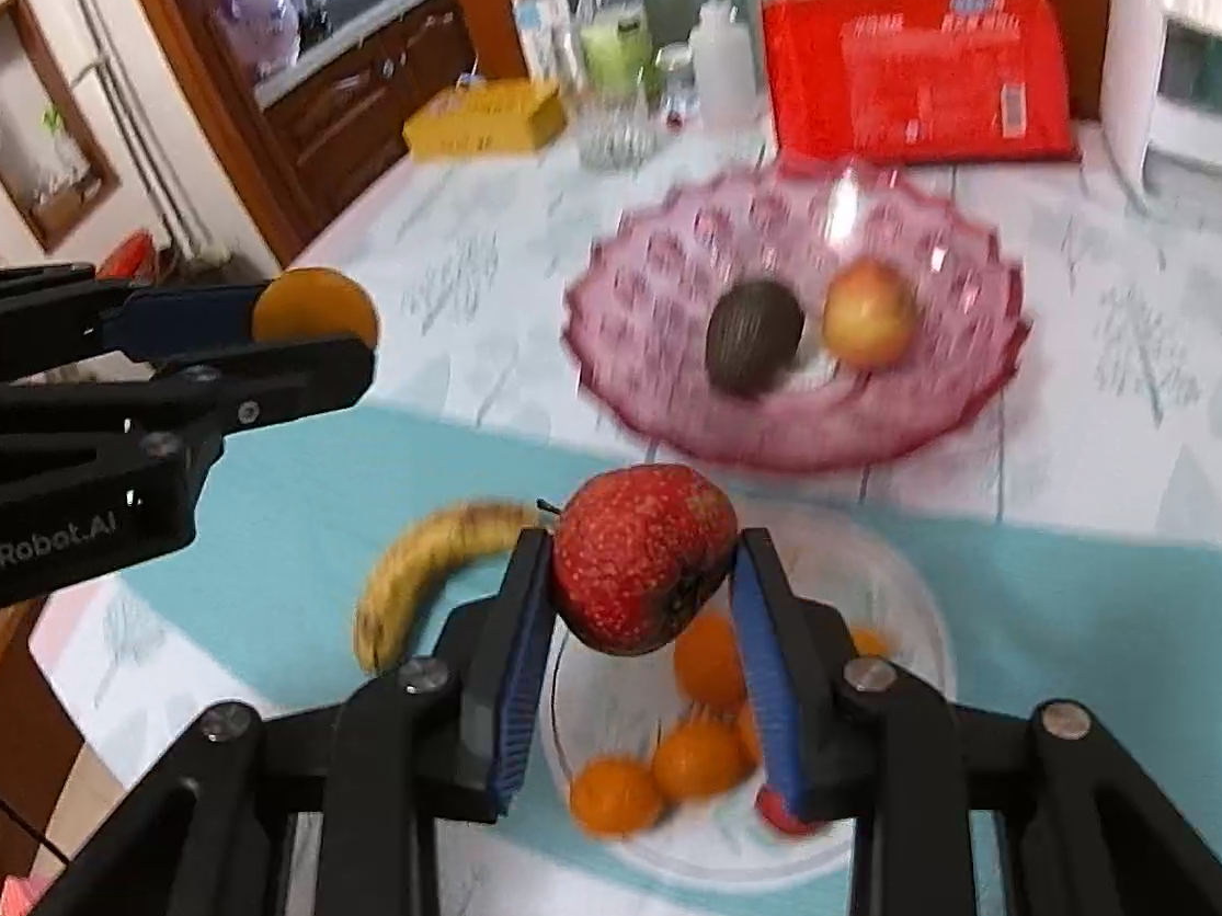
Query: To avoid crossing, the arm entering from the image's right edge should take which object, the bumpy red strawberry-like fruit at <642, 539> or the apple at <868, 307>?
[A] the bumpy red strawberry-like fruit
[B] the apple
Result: [B] the apple
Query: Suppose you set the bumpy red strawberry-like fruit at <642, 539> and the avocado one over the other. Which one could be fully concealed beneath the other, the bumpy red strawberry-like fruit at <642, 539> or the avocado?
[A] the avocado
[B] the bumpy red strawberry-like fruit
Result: [B] the bumpy red strawberry-like fruit
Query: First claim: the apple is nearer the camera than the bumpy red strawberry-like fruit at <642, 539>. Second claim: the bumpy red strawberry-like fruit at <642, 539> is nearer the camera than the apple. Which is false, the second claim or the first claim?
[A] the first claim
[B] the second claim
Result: [A] the first claim
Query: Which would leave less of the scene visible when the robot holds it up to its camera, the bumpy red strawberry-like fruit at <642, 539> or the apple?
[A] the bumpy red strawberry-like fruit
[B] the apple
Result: [B] the apple
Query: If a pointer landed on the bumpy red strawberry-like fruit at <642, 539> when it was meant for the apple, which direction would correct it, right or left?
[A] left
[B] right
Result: [B] right
